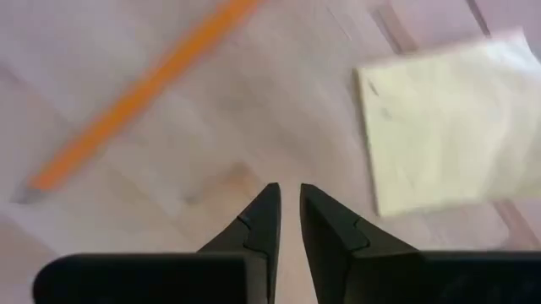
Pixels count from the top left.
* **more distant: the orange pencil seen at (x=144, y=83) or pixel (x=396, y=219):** Pixel (x=396, y=219)
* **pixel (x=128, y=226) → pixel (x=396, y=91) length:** 140 mm
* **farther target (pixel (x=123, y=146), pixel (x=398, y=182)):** Pixel (x=398, y=182)
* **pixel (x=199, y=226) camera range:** 128 mm
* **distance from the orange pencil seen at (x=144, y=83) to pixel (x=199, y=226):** 68 mm
